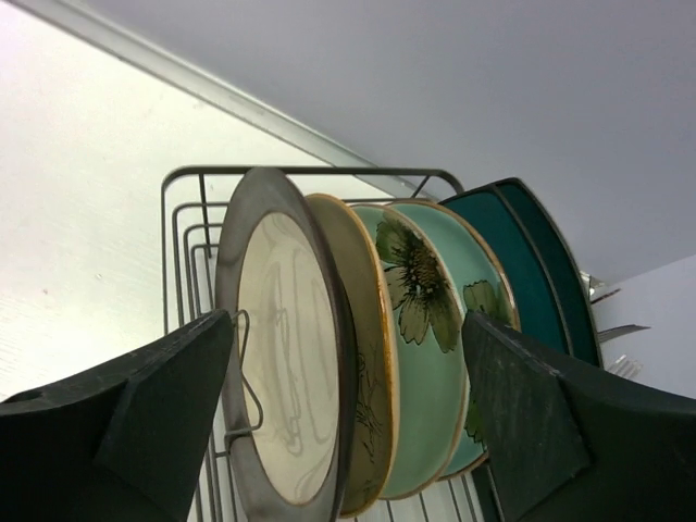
[request] What lateral correction lines the TCP up with the cream floral plate at [369, 348]? Answer in inches.
[reply] It's 0.5 inches right.
[request] For this image, determine the depth of the cream floral plate at [369, 348]. Answer in inches.
[reply] About 8.1 inches.
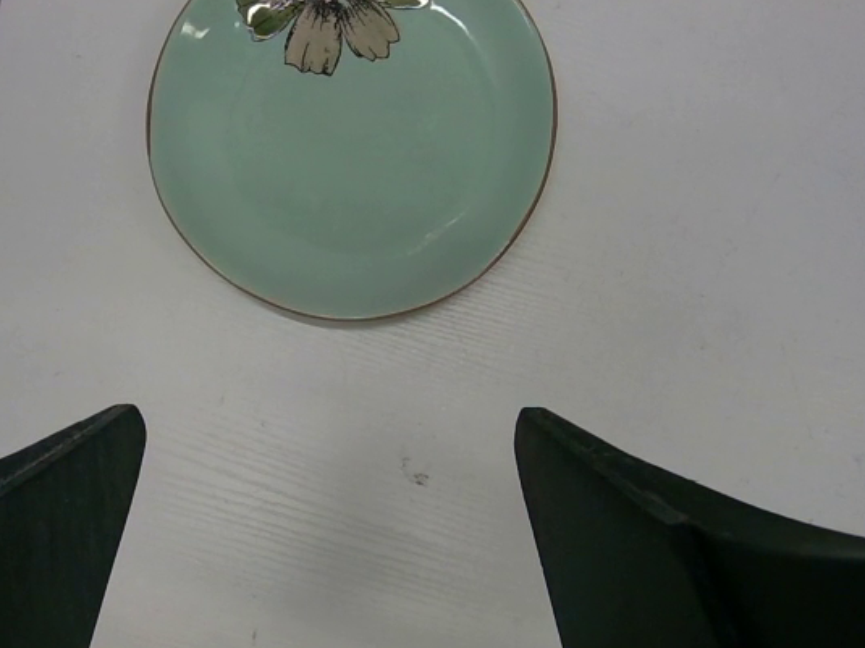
[request] What lateral correction lines the TCP up with the dark flower at [327, 21]? Answer in inches.
[reply] It's 0.3 inches left.
[request] For this image, determine the depth of the dark flower at [327, 21]. Answer in inches.
[reply] About 12.5 inches.
